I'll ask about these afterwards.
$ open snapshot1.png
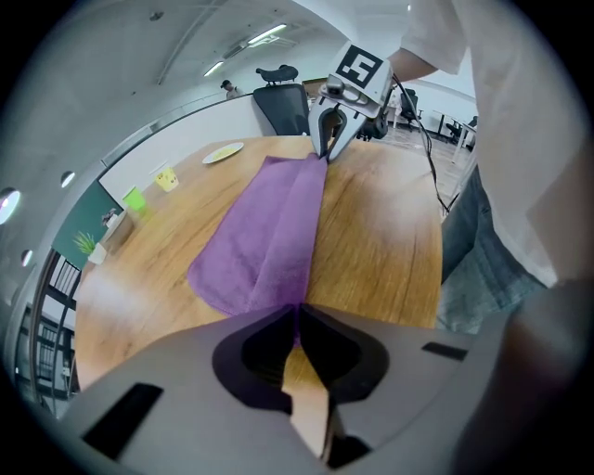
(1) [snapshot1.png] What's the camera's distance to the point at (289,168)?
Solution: 25.9 centimeters
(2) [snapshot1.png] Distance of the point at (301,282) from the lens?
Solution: 12.9 centimeters
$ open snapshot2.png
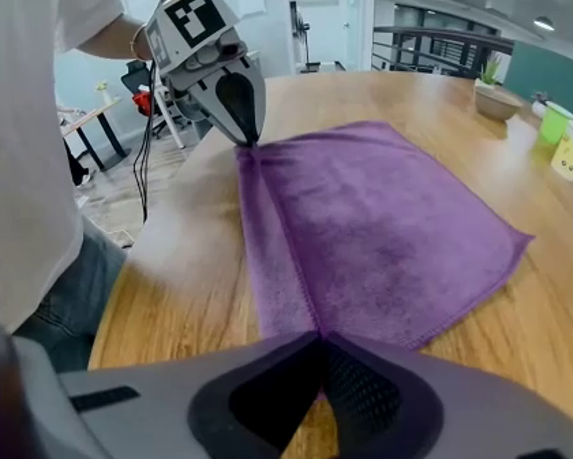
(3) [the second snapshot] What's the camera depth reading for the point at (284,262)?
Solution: 16.4 centimeters
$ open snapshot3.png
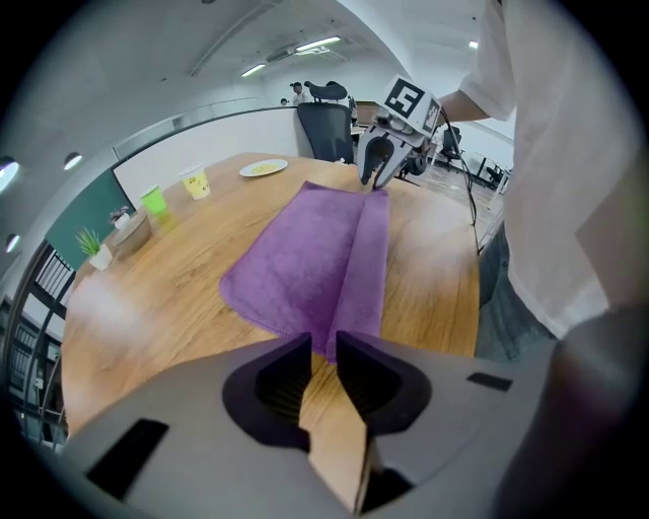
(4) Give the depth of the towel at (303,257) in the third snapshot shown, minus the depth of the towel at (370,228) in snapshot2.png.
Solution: 3.2 centimeters
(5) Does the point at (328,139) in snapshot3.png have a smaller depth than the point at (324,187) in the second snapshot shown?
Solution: no
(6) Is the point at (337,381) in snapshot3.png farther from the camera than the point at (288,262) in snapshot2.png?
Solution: no
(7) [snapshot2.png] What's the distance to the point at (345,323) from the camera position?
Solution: 12.3 centimeters
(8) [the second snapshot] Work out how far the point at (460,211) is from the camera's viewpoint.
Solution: 15.5 centimeters
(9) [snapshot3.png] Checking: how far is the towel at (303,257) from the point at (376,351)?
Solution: 14.6 centimeters
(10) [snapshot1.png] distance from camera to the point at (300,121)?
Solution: 100.0 centimeters
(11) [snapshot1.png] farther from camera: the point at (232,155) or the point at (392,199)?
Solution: the point at (232,155)
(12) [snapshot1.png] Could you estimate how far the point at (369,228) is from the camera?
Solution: 15.0 centimeters
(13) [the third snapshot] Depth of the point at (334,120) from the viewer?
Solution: 95.1 centimeters
